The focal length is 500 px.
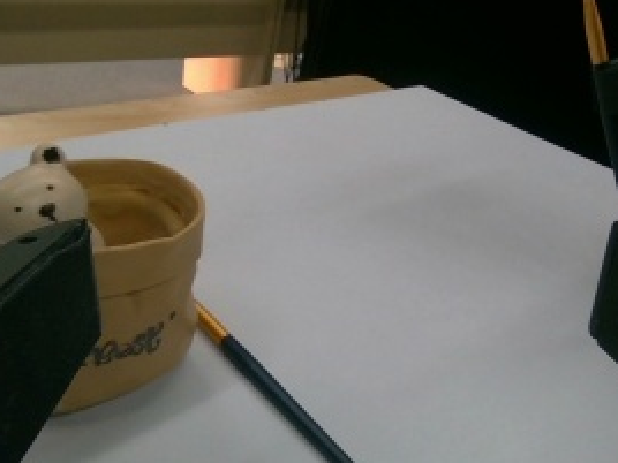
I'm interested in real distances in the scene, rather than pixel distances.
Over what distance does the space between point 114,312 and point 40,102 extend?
2073mm

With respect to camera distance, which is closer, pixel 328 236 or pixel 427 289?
pixel 427 289

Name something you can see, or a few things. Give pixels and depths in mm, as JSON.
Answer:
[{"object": "cup", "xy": [139, 252], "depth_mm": 164}]

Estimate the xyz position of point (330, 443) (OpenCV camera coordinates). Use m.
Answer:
(0.009, 0.084, 0.200)

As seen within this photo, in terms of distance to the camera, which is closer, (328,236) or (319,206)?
(328,236)

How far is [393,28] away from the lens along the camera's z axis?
132.2 centimetres

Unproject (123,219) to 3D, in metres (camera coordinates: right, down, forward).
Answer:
(-0.083, -0.005, 0.219)

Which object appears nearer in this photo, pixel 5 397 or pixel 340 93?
pixel 5 397

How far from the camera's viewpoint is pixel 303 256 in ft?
1.003

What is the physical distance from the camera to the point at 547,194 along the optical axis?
45.9 cm

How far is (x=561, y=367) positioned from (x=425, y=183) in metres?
0.196

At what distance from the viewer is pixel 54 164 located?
0.480ft

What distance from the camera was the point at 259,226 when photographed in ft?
1.059

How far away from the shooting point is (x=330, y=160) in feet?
1.405

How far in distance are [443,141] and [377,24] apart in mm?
967

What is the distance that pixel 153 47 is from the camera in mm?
1584

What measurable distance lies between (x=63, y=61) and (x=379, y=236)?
141.7 centimetres

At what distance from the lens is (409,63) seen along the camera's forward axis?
130.6 cm
